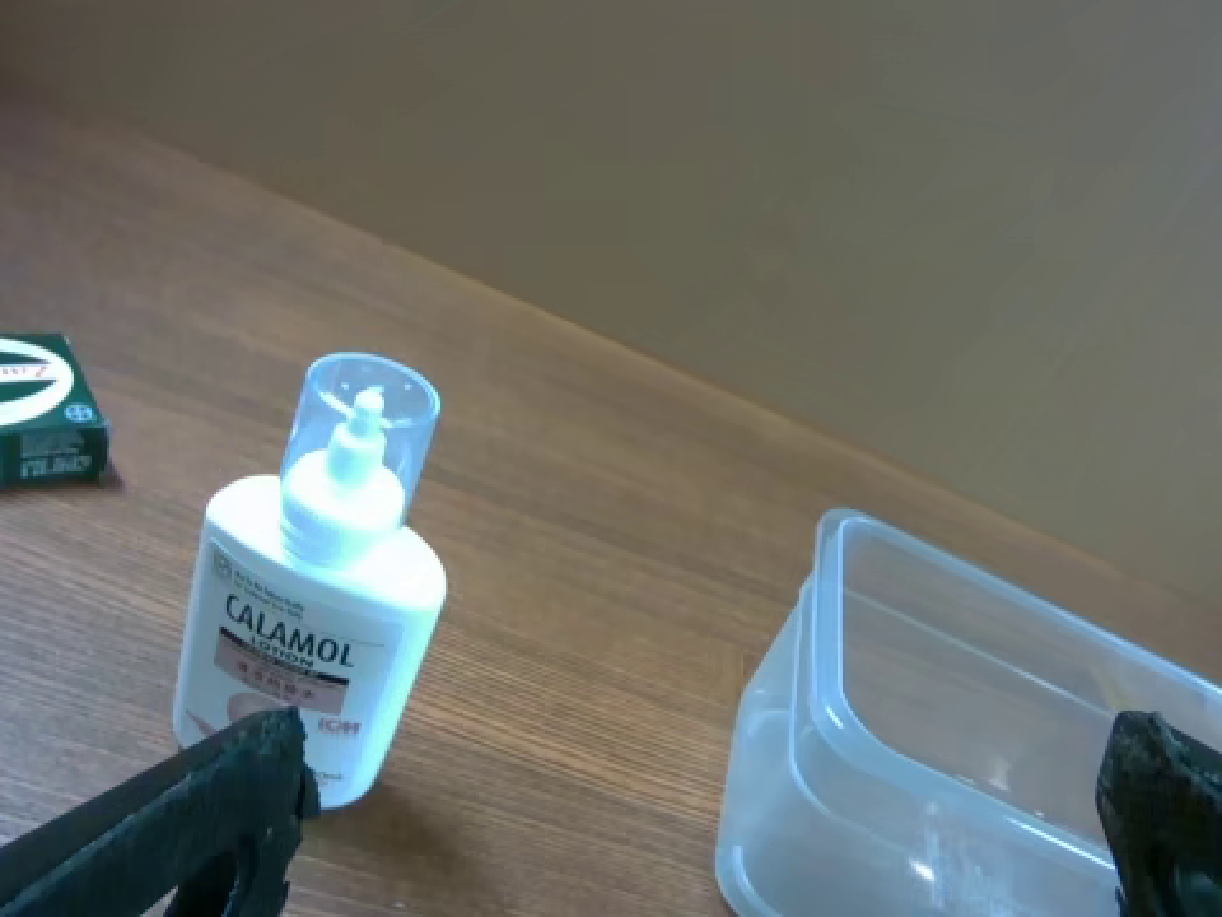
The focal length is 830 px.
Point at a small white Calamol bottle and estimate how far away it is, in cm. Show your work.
Position in the image: (319, 582)
Opposite edges: (205, 527), (439, 613)
Size in the image = sqrt((439 - 205)^2 + (613 - 527)^2) = 249 px
Real size: about 5.8 cm
Depth = focal length * real size / size in the image = 830 * 5.8 / 249 = 19.3 cm
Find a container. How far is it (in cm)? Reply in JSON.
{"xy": [938, 696], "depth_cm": 36.7}
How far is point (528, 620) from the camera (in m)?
0.35
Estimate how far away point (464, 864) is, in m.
0.25
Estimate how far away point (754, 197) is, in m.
0.56
